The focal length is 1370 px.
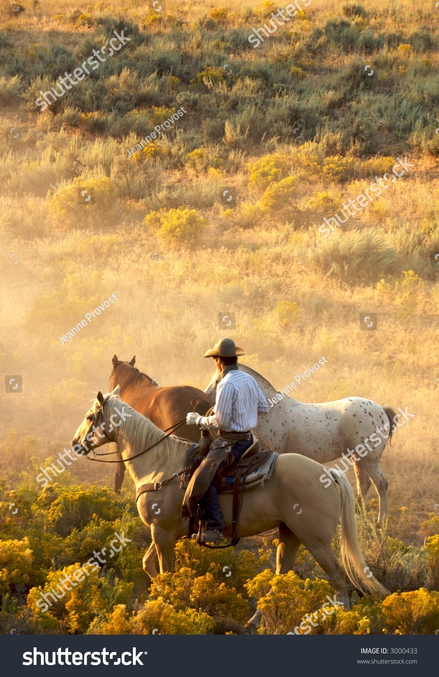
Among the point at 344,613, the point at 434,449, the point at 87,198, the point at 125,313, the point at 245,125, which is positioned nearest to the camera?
the point at 344,613

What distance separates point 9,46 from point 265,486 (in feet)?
154

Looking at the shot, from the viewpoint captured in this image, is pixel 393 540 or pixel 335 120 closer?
pixel 393 540

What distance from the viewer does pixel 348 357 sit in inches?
1019

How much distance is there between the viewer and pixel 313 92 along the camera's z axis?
49.5m

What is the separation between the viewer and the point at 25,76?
169ft

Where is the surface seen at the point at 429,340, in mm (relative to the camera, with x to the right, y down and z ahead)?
(4058, 45, 26500)

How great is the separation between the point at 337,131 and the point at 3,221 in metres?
13.1

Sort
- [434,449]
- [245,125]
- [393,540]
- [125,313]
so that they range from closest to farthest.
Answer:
1. [393,540]
2. [434,449]
3. [125,313]
4. [245,125]

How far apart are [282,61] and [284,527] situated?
43.0 metres

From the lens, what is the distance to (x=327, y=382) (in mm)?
24047

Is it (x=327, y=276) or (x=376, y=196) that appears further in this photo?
(x=376, y=196)

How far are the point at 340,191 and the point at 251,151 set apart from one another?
591cm

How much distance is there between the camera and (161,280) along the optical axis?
101 feet

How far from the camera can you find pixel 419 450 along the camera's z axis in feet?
66.7

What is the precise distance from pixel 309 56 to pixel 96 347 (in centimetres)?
3177

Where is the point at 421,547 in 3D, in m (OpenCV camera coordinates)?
(2.26, 2.34, 15.31)

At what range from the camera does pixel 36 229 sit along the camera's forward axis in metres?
35.3

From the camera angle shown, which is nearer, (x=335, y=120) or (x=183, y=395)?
(x=183, y=395)

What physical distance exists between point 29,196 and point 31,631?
93.1 feet

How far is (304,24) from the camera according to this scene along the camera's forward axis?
59.0 m

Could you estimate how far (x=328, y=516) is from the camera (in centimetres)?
1195

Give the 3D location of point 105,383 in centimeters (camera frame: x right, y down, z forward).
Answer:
(-205, 81, 2466)
